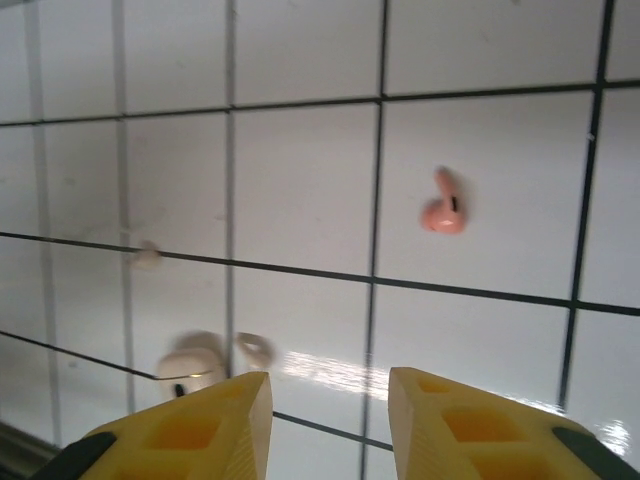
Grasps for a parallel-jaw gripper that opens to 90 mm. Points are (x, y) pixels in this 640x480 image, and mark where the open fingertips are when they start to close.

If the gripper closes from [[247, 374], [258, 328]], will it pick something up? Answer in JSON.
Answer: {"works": true}

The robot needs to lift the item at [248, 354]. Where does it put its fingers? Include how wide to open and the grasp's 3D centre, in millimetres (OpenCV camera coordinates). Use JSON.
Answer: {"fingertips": [[247, 370], [258, 333]], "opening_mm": 29, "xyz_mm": [-44, 72, 263]}

